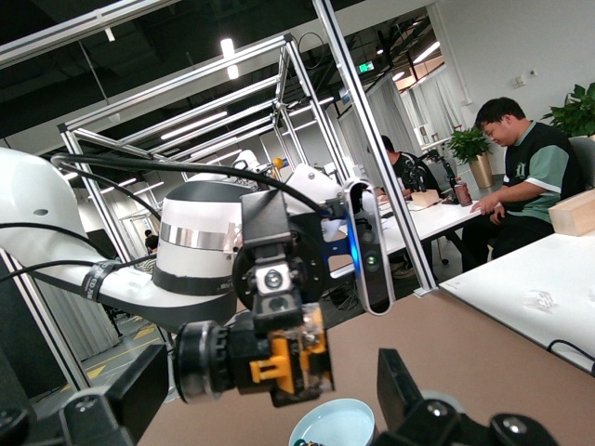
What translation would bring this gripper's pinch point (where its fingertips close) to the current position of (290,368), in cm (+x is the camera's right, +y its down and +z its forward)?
(0.6, 1.3, 1.8)

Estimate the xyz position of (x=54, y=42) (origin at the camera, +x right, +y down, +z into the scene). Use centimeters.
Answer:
(-70.8, -52.7, 102.9)

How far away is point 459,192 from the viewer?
2.12 m

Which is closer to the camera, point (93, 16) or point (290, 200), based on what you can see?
point (290, 200)

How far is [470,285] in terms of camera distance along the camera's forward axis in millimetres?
1122

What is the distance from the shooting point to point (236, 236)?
322mm

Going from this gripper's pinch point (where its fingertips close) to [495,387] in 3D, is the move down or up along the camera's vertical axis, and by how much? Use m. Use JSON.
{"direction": "down", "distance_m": 0.255}

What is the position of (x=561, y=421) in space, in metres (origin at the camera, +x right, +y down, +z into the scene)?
(0.418, 0.315, 0.571)

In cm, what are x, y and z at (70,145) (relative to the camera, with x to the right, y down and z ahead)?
(-110.2, -38.0, 171.1)

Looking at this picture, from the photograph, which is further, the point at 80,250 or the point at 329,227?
the point at 80,250

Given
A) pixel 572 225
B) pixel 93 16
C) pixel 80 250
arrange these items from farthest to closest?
pixel 572 225
pixel 93 16
pixel 80 250

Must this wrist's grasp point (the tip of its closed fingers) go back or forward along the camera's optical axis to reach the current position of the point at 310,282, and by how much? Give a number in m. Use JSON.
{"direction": "forward", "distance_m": 0.098}

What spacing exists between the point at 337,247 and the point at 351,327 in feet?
3.06

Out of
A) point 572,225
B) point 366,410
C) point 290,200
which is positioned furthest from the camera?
point 572,225

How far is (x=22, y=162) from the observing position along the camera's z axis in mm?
384

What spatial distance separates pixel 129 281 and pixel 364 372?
70.7 cm

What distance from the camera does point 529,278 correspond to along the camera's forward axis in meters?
1.03

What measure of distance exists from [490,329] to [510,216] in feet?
4.20

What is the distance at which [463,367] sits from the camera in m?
0.78

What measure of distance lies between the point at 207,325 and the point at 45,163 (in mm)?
341

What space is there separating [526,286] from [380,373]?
1045mm

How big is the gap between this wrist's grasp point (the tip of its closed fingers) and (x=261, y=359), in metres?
0.02

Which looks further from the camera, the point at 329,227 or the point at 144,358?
the point at 329,227

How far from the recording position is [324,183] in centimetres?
30.9

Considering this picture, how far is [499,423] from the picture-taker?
9.7cm

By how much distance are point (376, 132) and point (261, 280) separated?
40.11 inches

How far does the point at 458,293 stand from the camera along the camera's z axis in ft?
3.65
